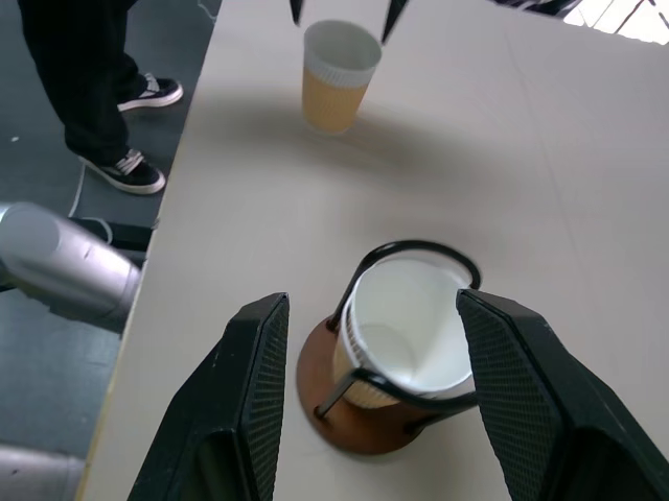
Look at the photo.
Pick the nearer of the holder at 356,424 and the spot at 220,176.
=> The holder at 356,424.
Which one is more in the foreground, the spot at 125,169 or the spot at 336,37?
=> The spot at 336,37.
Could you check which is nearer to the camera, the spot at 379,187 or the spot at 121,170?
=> The spot at 379,187.
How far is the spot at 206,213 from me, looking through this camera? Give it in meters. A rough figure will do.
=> 0.33 metres.
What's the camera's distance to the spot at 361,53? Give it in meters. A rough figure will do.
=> 0.38 metres.
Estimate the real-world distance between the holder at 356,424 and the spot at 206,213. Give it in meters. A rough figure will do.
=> 0.20 metres.
